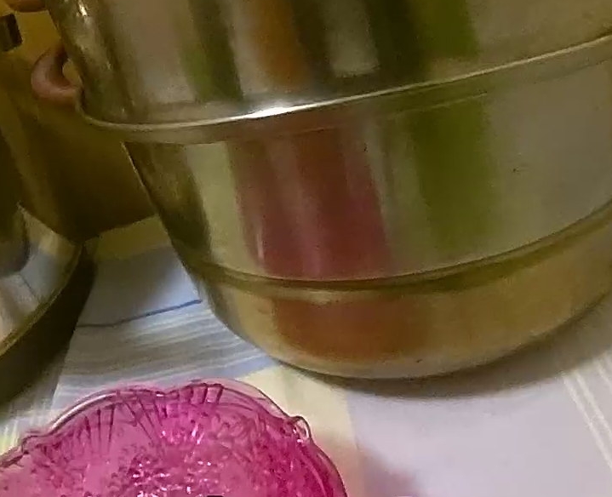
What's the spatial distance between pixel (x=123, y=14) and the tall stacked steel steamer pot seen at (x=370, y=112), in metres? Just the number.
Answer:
0.094
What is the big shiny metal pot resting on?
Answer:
The pot is resting on a striped, patterned cloth.
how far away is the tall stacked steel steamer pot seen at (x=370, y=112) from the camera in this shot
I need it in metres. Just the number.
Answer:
0.200
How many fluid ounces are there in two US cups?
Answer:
Two US cups hold 16 US fluid ounces.
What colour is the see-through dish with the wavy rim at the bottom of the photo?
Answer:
Bright pink
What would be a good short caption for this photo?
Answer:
Shiny metal cookware beside a decorative dish
